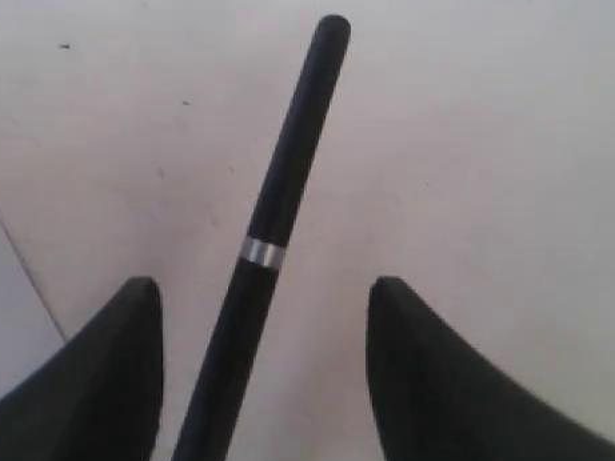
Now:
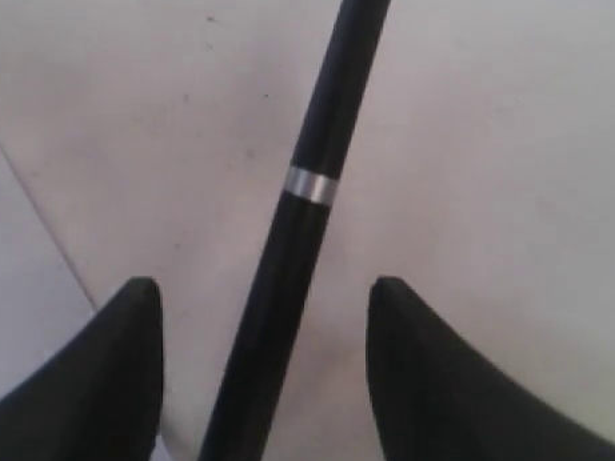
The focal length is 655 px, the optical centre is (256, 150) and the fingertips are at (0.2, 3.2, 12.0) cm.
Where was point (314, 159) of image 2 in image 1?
[265, 230]
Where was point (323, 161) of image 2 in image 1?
[273, 232]
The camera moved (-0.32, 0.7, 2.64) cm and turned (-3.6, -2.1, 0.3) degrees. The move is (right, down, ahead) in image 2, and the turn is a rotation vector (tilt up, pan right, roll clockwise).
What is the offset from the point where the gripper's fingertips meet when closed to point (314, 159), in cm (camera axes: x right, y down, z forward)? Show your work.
In image 1: (265, 230)
Lens distortion: small
Corrected for the turn = (265, 230) rotated by (3.6, 2.1, -0.3) degrees = (289, 188)
Parallax in y = 188 − 159 = 29 px
Pixels from centre = 188 − 150 = 38 px
Depth = (focal length × move down − pixels from centre × move ahead) ÷ parallax = (655 × 0.7 − 38 × 2.64) ÷ 29 = (458.5 − 100.32) ÷ 29 = 358.18 ÷ 29 = 12.4 cm
Right of the camera = (x − centre x) × depth ÷ focal length = (314 − 256) × 12.4 ÷ 655 = 1.1 cm
Down from the camera = (y − centre y) × depth ÷ focal length = (159 − 150) × 12.4 ÷ 655 = 0.2 cm
Offset = (right, down, depth) − fingertips = (1.1, 0.2, 12.4) − (0.2, 3.2, 12.0) = (0.9, -3.0, 0.4) cm
Is that point where the fingertips would close? no
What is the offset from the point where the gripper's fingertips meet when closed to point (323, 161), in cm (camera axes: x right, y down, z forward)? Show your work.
In image 1: (273, 232)
Lens distortion: small
Corrected for the turn = (273, 232) rotated by (3.6, 2.1, -0.3) degrees = (297, 190)
Parallax in y = 190 − 161 = 29 px
Pixels from centre = 190 − 150 = 40 px
Depth = (focal length × move down − pixels from centre × move ahead) ÷ parallax = (655 × 0.7 − 40 × 2.64) ÷ 29 = (458.5 − 105.6) ÷ 29 = 352.9 ÷ 29 = 12.2 cm
Right of the camera = (x − centre x) × depth ÷ focal length = (323 − 256) × 12.2 ÷ 655 = 1.2 cm
Down from the camera = (y − centre y) × depth ÷ focal length = (161 − 150) × 12.2 ÷ 655 = 0.2 cm
Offset = (right, down, depth) − fingertips = (1.2, 0.2, 12.2) − (0.2, 3.2, 12.0) = (1.0, -3.0, 0.2) cm
Is that point where the fingertips would close? no
